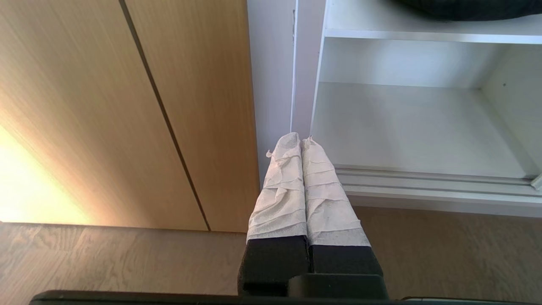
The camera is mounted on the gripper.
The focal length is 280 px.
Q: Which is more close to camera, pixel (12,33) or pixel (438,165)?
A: pixel (12,33)
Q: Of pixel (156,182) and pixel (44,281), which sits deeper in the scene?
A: pixel (44,281)
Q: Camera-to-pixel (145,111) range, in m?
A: 0.483
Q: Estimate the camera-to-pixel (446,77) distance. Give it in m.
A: 1.199
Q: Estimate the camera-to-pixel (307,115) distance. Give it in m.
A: 0.622
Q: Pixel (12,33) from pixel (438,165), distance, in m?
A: 1.103
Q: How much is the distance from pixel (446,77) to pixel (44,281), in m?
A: 1.627
